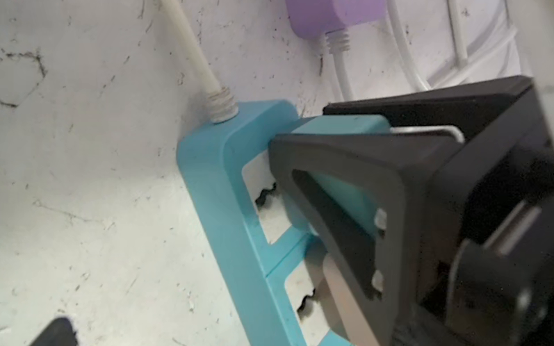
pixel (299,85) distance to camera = 25.8 cm
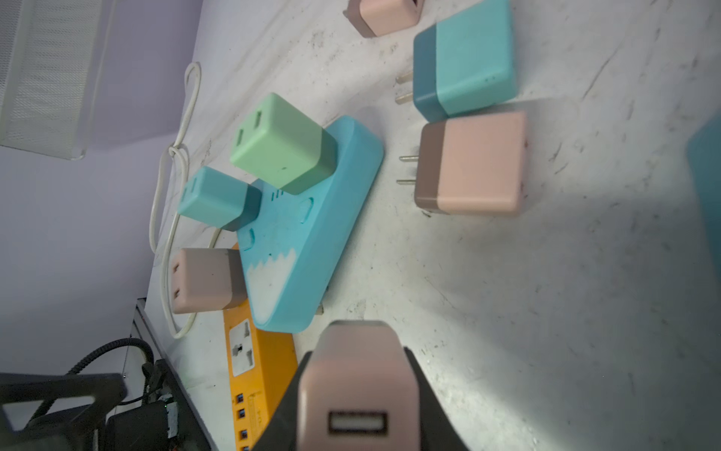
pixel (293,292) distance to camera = 15.2 cm
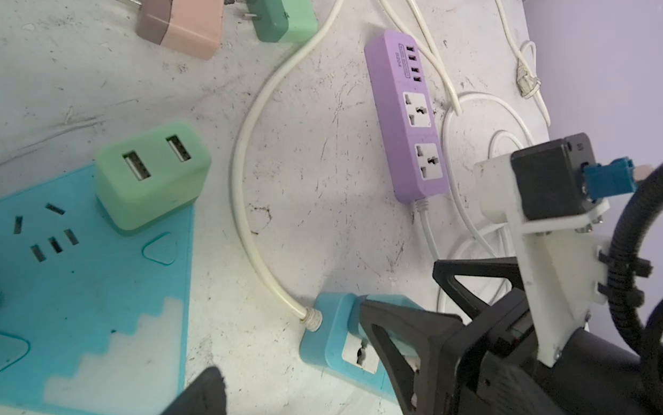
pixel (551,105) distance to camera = 66.5 cm
